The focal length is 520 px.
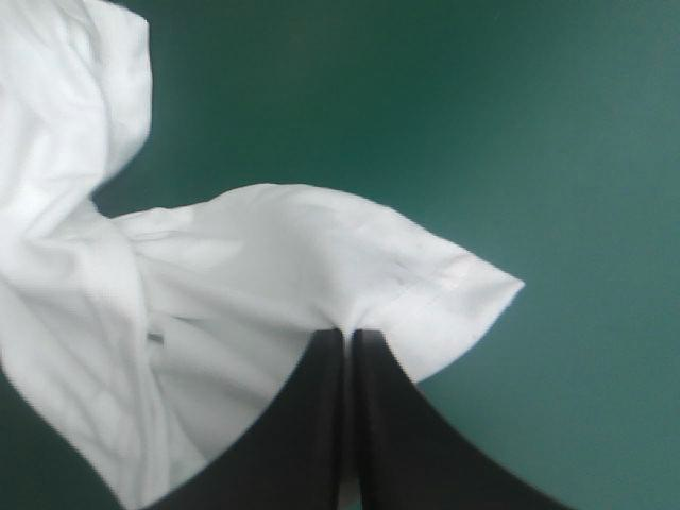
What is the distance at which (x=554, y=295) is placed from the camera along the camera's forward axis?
0.828ft

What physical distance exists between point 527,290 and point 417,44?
0.143 metres

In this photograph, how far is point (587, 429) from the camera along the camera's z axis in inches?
9.39

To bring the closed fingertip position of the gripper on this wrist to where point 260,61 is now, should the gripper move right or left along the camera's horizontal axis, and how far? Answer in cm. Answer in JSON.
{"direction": "left", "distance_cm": 4.4}

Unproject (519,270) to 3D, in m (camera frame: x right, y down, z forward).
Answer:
(0.088, 0.019, 0.256)

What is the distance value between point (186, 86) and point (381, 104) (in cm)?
10.8

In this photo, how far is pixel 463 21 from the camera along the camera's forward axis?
287 mm

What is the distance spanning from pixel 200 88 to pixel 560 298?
0.216m

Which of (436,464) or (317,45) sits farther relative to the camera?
(317,45)

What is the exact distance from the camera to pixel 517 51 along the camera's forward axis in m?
0.281

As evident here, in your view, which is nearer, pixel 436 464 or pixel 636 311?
pixel 436 464

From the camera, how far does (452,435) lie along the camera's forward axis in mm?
77

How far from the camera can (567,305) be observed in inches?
9.88

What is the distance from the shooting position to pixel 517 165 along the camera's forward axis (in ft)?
0.878

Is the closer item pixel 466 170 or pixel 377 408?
pixel 377 408

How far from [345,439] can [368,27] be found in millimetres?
237

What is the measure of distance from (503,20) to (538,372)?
18.4cm

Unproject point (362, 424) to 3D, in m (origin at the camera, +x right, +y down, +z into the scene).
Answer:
(0.004, 0.034, 0.093)

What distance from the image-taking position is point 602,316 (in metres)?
0.249

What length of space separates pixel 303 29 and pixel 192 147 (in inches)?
3.54

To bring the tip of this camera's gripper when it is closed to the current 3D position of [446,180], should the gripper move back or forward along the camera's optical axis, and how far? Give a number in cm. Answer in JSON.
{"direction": "forward", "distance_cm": 14.7}

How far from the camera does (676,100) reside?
26.9 centimetres

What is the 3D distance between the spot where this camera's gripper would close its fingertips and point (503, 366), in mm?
149

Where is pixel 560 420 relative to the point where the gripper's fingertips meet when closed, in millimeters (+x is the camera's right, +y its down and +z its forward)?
(99, 54, 118)

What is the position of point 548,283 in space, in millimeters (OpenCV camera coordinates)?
(101, 25, 254)
